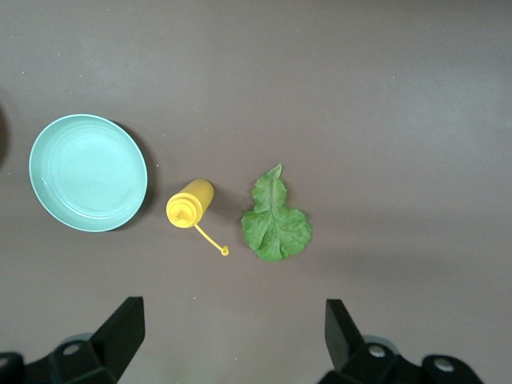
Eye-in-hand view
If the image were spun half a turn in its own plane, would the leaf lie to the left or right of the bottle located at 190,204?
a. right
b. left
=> b
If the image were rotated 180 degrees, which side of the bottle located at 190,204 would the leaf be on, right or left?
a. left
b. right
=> a
